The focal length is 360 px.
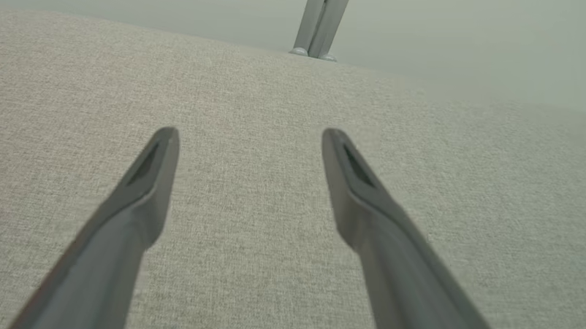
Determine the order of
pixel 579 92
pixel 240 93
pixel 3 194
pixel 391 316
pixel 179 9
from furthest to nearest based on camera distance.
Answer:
pixel 579 92 → pixel 179 9 → pixel 240 93 → pixel 3 194 → pixel 391 316

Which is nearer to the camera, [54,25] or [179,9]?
[54,25]

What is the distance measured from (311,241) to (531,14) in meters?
0.749

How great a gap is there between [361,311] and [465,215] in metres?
0.122

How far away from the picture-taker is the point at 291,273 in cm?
20.9

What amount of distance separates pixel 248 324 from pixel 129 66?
23.7 cm

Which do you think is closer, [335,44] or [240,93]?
[240,93]

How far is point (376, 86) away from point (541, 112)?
0.747ft

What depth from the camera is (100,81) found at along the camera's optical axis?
0.890 feet

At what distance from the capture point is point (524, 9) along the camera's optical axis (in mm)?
709

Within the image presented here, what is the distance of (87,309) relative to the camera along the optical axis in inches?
2.31

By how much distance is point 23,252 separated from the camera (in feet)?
0.553

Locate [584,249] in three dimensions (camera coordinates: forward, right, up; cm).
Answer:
(29.6, 21.3, -6.1)

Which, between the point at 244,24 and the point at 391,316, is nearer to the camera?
the point at 391,316

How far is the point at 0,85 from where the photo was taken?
0.237 metres

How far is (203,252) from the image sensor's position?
200 mm

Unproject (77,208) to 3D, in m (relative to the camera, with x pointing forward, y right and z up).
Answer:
(0.192, -0.122, -0.026)

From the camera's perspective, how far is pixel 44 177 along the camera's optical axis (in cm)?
19.8

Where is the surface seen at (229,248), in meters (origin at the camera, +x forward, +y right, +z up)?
(0.207, -0.036, -0.048)

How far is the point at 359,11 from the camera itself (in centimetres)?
66.9

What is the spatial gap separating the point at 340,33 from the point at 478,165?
1.481ft

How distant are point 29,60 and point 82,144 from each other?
12.2 cm

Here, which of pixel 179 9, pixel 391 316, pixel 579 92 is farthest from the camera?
pixel 579 92
